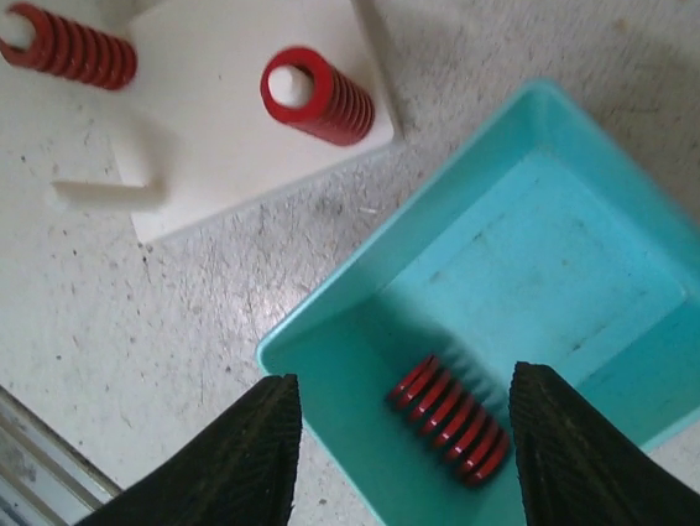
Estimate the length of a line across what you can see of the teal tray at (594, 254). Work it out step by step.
Physical span: about 14.4 cm
Edges: (366, 501), (675, 205)
Apparent span = sqrt((675 - 366)^2 + (501 - 205)^2) = 428 px
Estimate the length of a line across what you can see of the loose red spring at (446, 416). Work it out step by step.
Physical span: about 5.2 cm
Edges: (408, 374), (496, 471)
Apparent span = sqrt((496 - 408)^2 + (471 - 374)^2) = 131 px
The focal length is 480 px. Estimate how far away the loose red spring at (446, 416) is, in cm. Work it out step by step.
Depth = focal length * physical span / apparent span = 480 * 5.2 / 131 = 19.1 cm
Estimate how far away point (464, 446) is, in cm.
19.6
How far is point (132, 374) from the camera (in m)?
0.283
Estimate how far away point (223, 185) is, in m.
0.247
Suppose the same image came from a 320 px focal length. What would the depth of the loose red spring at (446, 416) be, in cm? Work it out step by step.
Depth = focal length * physical span / apparent span = 320 * 5.2 / 131 = 12.7 cm
